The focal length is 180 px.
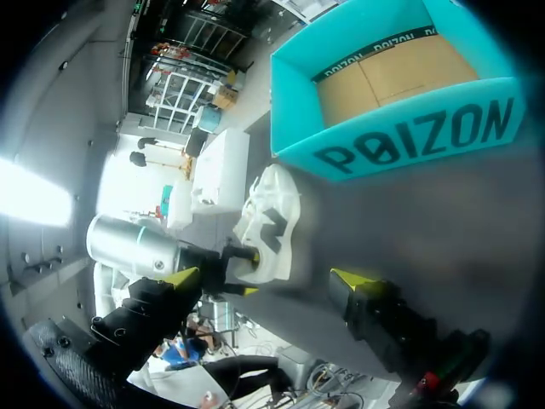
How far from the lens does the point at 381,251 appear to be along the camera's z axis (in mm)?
244

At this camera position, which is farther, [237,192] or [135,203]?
[135,203]

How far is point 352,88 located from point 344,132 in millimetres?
239

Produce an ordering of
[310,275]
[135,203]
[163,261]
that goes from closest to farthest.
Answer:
1. [163,261]
2. [310,275]
3. [135,203]

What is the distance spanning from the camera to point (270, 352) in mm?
1428

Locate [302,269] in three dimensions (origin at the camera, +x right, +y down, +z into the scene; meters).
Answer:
(0.079, 0.139, 0.376)

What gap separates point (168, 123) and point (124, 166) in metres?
1.760

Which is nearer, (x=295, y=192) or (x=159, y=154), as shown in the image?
(x=295, y=192)

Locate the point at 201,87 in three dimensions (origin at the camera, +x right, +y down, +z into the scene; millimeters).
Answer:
(-1274, -2322, 2779)

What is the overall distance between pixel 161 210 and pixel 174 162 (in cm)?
322.4

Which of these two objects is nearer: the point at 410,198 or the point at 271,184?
the point at 410,198

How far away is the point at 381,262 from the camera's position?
0.791 ft

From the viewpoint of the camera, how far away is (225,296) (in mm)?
668

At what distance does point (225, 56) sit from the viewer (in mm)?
3133

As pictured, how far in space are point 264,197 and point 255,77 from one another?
9.860 feet

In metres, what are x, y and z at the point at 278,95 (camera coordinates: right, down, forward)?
(0.022, -0.200, 0.280)

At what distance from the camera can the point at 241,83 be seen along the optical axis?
2785mm

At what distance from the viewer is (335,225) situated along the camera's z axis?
328 millimetres

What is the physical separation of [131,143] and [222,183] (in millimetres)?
5107

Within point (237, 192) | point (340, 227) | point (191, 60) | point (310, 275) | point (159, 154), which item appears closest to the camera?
point (340, 227)

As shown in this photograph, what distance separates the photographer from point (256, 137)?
60.3 cm

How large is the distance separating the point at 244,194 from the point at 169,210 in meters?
0.997

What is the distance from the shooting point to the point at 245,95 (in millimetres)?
2645
